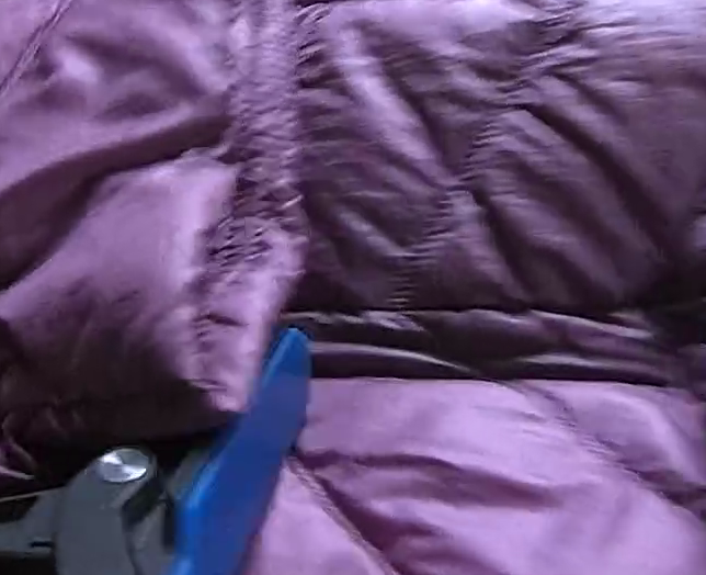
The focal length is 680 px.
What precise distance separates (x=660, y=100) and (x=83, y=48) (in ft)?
0.389

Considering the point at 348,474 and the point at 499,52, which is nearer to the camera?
the point at 348,474

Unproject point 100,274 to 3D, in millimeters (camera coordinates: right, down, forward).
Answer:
(-38, -1, 97)

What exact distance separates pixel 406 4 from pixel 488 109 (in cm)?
3.9

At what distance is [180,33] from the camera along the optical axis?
11.6cm

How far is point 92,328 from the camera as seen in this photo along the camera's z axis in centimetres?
9.4

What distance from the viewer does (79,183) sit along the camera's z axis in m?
0.109

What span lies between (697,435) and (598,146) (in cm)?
6.0

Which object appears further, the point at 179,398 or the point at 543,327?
the point at 543,327

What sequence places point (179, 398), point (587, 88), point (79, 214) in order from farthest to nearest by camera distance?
point (587, 88), point (79, 214), point (179, 398)

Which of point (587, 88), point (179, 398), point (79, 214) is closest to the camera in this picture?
point (179, 398)

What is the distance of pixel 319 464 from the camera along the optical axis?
0.366 feet

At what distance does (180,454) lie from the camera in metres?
0.090

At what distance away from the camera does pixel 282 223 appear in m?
0.113

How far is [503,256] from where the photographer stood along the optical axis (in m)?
0.127

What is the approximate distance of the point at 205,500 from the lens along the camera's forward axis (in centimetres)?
8.2

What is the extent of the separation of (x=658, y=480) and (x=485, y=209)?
0.061 metres

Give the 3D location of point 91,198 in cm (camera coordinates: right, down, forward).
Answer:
(-4.6, -1.3, 10.9)

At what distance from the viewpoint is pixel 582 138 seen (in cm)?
12.7

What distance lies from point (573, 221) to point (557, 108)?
0.024 m

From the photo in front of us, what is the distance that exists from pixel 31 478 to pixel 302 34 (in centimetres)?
10.7

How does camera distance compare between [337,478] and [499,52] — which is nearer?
[337,478]

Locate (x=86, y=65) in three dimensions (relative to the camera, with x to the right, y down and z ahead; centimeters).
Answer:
(-5.2, -3.9, 11.6)
